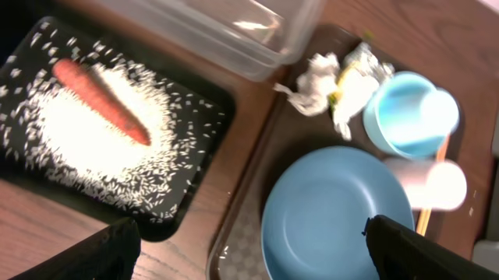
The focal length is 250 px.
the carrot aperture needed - 0.9 in
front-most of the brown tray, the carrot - The carrot
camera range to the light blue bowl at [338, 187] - 13.9 in
